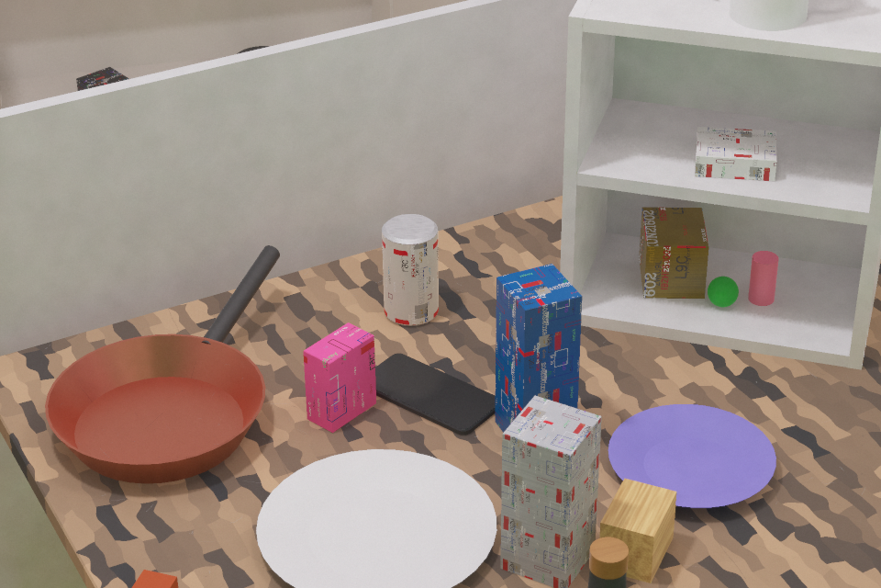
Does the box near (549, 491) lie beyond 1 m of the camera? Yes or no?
yes
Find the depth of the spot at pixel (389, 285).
2.21 m
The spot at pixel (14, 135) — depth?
2.11 m
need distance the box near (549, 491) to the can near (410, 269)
0.48 m
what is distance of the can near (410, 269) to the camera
2.19 m
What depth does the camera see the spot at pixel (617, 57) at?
2.25 m
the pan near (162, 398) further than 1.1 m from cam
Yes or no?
yes
